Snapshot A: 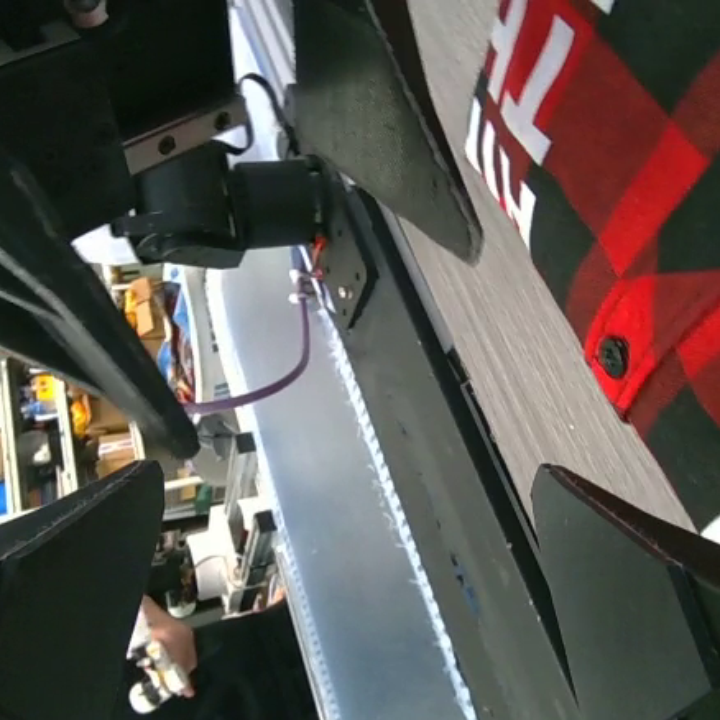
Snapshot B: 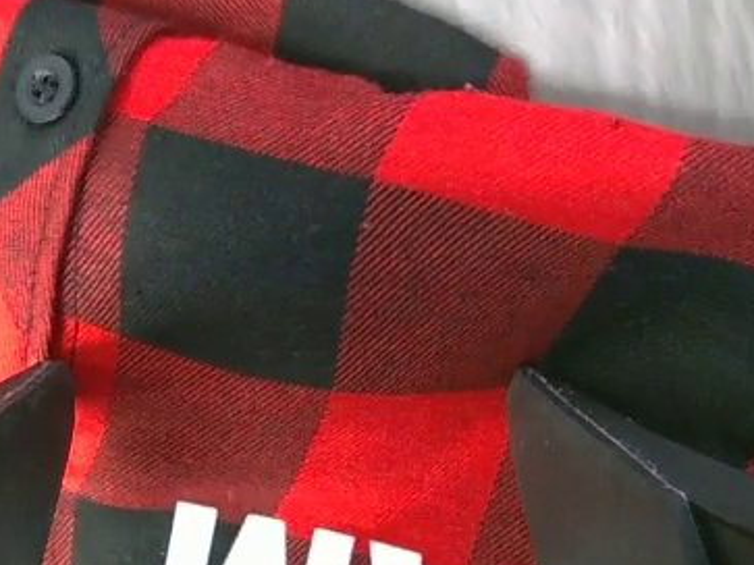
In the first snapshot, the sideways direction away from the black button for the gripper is left.
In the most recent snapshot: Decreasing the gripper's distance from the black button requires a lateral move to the left.
